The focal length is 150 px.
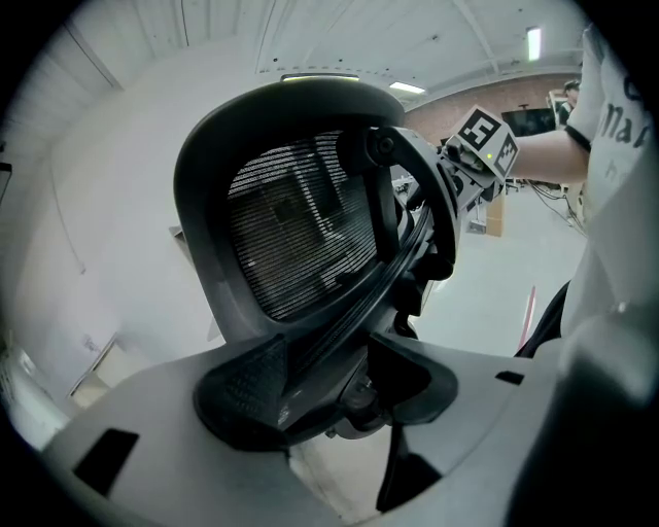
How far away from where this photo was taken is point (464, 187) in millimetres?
179
